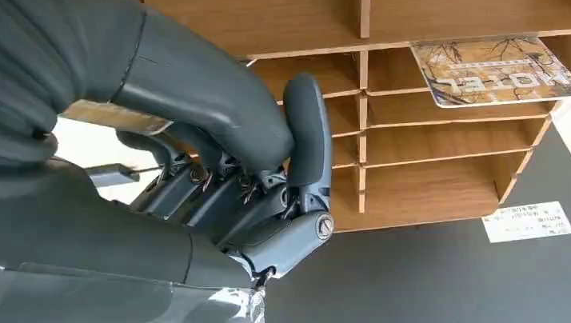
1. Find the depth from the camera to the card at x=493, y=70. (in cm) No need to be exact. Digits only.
13
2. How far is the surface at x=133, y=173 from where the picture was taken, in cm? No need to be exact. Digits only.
51
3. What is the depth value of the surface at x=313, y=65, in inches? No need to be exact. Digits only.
7
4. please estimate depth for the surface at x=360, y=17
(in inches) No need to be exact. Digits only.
6
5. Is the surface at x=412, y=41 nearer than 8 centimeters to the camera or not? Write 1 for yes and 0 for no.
0
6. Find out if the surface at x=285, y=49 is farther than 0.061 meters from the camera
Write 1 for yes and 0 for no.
1
